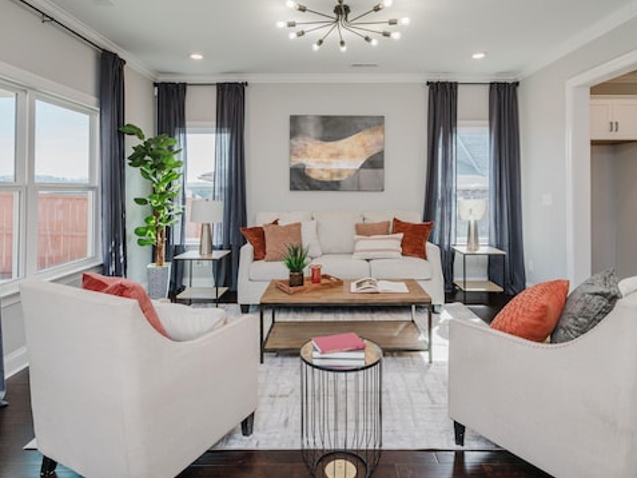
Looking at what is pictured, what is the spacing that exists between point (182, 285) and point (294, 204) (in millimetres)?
1781

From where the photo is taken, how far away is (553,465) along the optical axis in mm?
1632

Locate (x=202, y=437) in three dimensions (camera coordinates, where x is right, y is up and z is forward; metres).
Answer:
(-0.49, -0.84, 1.82)

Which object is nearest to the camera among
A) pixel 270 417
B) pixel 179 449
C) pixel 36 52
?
pixel 179 449

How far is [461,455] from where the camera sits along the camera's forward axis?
6.55 feet

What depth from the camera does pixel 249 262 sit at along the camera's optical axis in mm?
4416

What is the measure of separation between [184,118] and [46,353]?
167 inches

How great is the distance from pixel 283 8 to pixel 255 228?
2.21m

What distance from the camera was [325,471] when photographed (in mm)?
1901

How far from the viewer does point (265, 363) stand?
3.10 m

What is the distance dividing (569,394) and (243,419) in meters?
1.47

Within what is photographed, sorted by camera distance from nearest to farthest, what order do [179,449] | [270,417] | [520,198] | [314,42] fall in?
[179,449], [270,417], [314,42], [520,198]

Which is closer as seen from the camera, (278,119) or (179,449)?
(179,449)

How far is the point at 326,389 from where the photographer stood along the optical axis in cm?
264

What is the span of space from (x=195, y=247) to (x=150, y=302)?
384 cm

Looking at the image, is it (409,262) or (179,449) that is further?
(409,262)

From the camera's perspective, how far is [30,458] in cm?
207

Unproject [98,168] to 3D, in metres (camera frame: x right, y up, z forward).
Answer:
(-2.15, 0.69, 4.16)

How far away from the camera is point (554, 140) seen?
4499 millimetres

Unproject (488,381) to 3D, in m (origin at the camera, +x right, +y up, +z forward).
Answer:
(0.75, -0.62, 1.84)

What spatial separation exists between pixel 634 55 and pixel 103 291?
414cm

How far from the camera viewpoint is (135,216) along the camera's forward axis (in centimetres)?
493
